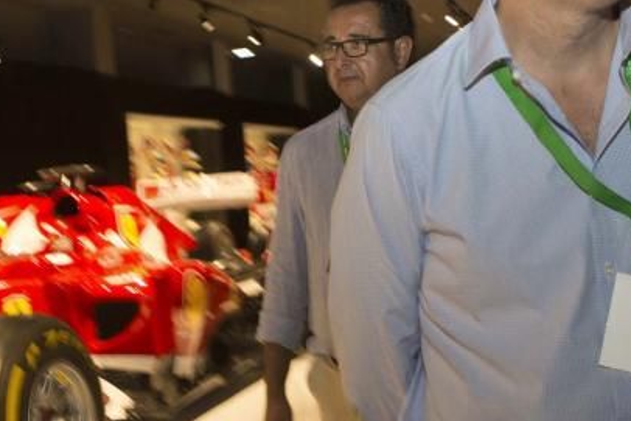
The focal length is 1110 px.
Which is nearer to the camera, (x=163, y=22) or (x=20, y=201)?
(x=20, y=201)

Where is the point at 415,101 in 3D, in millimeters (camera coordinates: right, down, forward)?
(130, -142, 1494)

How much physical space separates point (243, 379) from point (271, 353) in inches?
87.5

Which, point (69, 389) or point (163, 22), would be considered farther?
point (163, 22)

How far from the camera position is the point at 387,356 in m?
1.56

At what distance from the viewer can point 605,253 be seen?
56.2 inches

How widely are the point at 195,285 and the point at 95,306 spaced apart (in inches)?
18.1

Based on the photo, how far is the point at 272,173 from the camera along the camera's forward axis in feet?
33.2

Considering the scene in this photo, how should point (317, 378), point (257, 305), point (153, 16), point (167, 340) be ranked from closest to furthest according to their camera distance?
point (317, 378) → point (167, 340) → point (257, 305) → point (153, 16)

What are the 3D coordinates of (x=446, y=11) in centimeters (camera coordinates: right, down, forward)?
(191, -294, 1696)

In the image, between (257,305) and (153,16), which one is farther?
(153,16)

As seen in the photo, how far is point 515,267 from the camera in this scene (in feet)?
4.64

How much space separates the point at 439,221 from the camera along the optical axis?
145 centimetres

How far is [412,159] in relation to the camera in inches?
57.9

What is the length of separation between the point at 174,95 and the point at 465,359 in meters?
13.9

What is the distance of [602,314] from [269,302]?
1502mm

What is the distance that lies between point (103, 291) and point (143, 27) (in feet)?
41.6

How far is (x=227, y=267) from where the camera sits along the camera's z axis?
5938 millimetres

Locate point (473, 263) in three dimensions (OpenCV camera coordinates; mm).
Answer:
(197, 68, 1432)

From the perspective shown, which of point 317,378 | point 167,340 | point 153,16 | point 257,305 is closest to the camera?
point 317,378

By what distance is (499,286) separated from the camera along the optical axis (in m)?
1.42

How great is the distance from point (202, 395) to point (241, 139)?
12.7m

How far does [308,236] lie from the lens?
2745 millimetres
